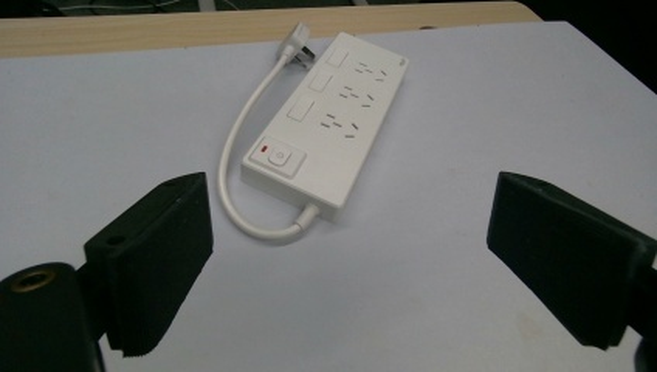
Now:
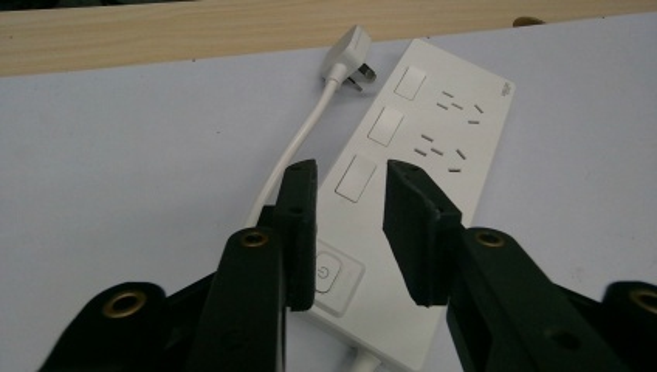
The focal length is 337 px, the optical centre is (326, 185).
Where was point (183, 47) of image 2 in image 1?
[174, 42]
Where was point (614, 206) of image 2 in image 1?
[478, 135]
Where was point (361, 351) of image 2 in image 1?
[306, 204]
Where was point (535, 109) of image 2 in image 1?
[428, 79]
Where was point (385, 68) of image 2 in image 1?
[321, 51]
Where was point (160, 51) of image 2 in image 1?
[157, 45]
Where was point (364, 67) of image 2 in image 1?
[306, 49]
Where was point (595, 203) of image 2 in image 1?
[466, 133]
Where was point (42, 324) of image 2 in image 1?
[93, 196]
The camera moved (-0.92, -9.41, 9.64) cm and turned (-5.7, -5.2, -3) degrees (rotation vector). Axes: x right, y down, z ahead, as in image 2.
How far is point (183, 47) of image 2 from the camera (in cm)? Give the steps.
In image 1: (174, 42)
Lens distortion: small
Without the rotation = (174, 42) rotated by (5.7, 5.2, 3) degrees = (212, -1)
Disparity in y = -1 - 47 = -48 px
Pixels from centre = -1 - 185 = -186 px
Depth = (focal length * move down - pixels from centre * move ahead) / disparity = (337 * (-9.41) - (-186) * 9.64) / (-48) = (-3171.17 - (-1793.04)) / (-48) = -1378.13 / (-48) = 28.7 cm
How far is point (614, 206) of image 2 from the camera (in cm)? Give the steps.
In image 1: (478, 135)
Lens distortion: small
Without the rotation = (478, 135) rotated by (5.7, 5.2, 3) degrees = (523, 106)
Disparity in y = 106 - 206 = -100 px
Pixels from centre = 106 - 185 = -79 px
Depth = (focal length * move down - pixels from centre * move ahead) / disparity = (337 * (-9.41) - (-79) * 9.64) / (-100) = (-3171.17 - (-761.56)) / (-100) = -2409.61 / (-100) = 24.1 cm
